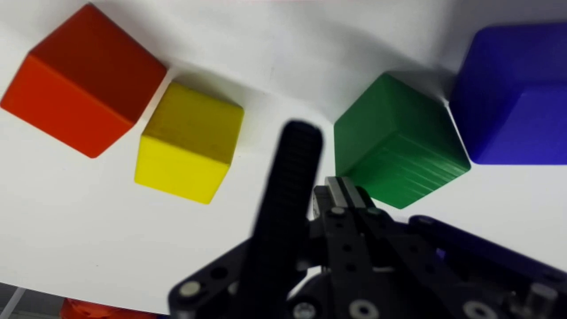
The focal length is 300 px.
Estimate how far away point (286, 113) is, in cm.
20.5
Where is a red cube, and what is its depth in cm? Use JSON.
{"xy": [84, 84], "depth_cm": 14.2}
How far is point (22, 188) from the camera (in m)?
0.32
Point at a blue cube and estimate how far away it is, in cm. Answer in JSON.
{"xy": [522, 98], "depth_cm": 11.7}
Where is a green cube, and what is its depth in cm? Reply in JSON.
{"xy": [399, 141], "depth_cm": 14.3}
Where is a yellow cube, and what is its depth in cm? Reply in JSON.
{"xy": [190, 137], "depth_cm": 17.2}
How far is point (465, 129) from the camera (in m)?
0.16
